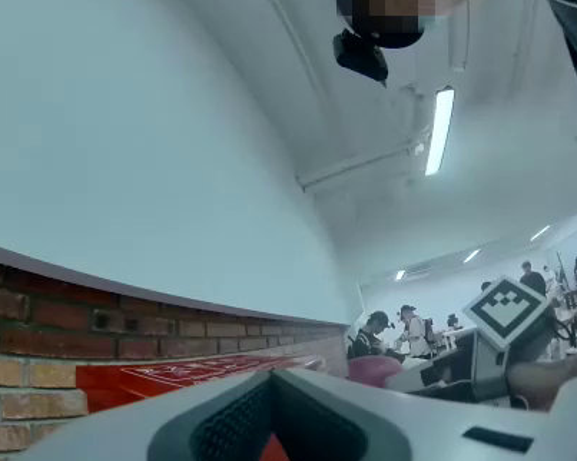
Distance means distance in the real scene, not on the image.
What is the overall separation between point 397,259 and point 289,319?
97.12 inches

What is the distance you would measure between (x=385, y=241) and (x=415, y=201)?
747 millimetres

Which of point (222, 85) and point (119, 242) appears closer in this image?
point (119, 242)

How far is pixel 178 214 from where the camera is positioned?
1.604 ft

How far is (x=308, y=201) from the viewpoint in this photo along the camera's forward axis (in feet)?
7.30

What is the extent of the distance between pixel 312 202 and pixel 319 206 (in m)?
0.44

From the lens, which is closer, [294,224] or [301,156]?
[294,224]

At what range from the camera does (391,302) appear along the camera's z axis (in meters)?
3.69

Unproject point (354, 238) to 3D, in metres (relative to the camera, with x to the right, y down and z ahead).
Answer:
(0.993, 0.107, 3.223)

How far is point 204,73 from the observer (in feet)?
2.77

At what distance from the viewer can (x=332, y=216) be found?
3.13 m

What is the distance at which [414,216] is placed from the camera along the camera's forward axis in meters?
2.97

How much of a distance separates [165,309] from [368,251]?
3.03 meters

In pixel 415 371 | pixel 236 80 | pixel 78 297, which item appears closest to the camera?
pixel 415 371

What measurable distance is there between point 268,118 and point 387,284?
11.305 feet

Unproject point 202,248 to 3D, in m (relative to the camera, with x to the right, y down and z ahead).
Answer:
(-0.224, 0.044, 0.537)

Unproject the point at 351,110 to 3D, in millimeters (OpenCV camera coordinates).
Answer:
(560, -1064, 1814)

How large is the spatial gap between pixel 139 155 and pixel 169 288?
0.30 metres

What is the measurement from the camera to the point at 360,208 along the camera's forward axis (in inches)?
128.35

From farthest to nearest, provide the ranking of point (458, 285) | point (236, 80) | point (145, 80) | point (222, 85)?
point (458, 285) → point (236, 80) → point (222, 85) → point (145, 80)

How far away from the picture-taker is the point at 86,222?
271 mm

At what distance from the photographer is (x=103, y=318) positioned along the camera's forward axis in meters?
0.34

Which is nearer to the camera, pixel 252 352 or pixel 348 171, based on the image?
pixel 252 352
